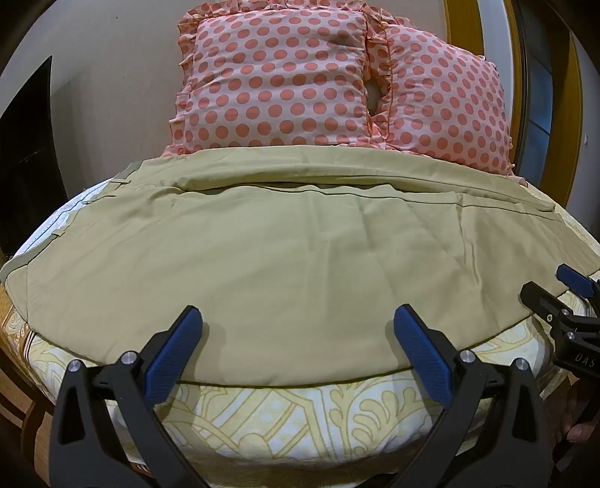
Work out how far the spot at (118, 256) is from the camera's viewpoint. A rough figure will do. 15 centimetres.
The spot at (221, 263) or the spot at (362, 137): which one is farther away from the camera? The spot at (362, 137).
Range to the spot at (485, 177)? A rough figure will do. 33 centimetres.
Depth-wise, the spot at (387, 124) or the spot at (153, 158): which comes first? The spot at (387, 124).
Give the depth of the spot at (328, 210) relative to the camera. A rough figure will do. 21 centimetres.
